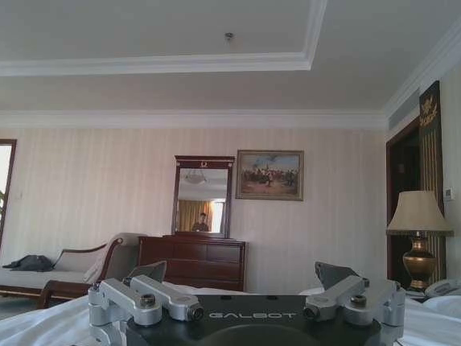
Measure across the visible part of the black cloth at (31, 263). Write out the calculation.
Actual span ≈ 45.7 cm
Edges: (10, 263), (51, 263)
Span in pixels = 51 − 10 = 41 px
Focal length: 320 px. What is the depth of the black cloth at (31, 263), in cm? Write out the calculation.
Depth = focal length × actual span / span in pixels = 320 × 45.7 / 41 = 356.7 cm
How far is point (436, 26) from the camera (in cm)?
222.0
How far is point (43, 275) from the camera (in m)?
3.296
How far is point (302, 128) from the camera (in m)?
3.737
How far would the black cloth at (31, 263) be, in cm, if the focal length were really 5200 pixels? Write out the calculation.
Depth = focal length × actual span / span in pixels = 5200 × 45.7 / 41 = 5796.1 cm
